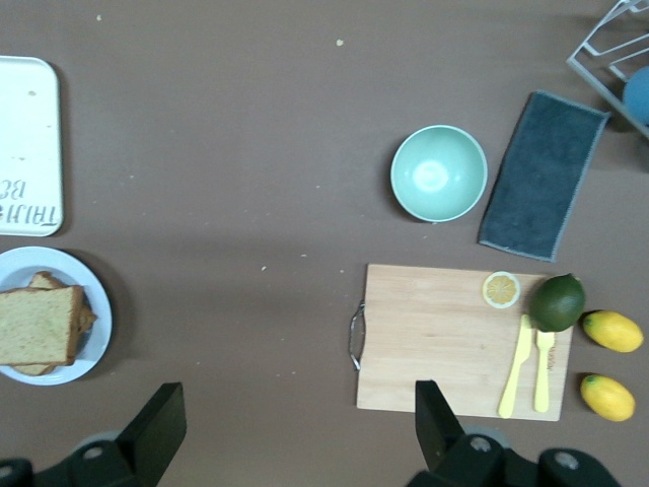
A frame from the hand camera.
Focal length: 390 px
If the picture were rotated 90 degrees to the right, would the bread slice seen at (39, 319) sit below or above the lemon slice seen at (501, 288)?
Answer:
above
To reach the lemon slice seen at (501, 288) starting at the bread slice seen at (39, 319), which would be the wrong way to move in the image, right or left?
Answer:
left
